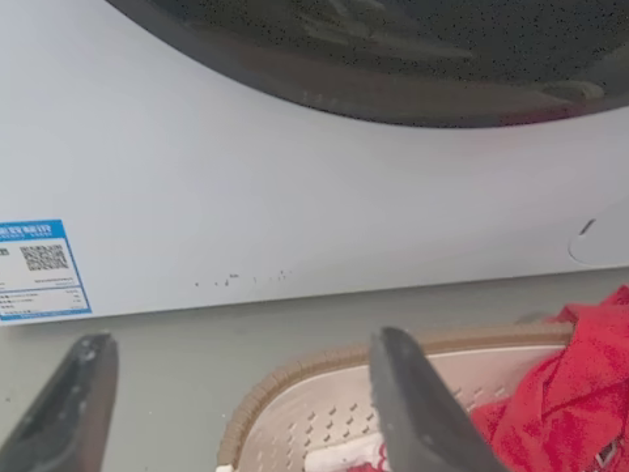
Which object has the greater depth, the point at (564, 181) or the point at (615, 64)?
The point at (564, 181)
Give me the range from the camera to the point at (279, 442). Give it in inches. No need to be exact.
14 inches
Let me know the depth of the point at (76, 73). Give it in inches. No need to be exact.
13 inches
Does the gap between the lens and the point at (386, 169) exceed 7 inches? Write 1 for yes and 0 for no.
1
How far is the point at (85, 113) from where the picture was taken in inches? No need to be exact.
13 inches
